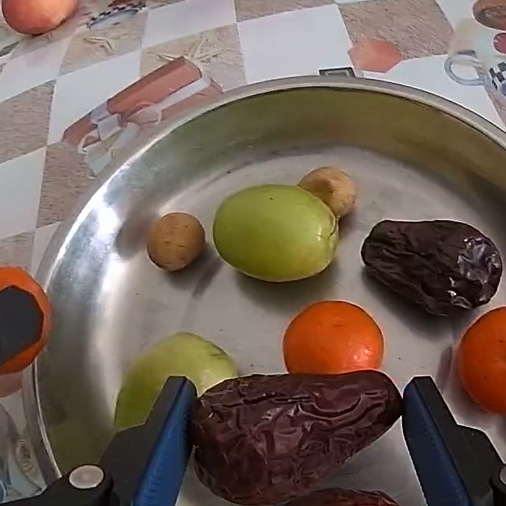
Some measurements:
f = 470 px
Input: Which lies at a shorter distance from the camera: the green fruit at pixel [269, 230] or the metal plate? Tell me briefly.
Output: Should be the green fruit.
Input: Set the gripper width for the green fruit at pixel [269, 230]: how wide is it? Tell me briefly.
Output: About 5.1 centimeters across.
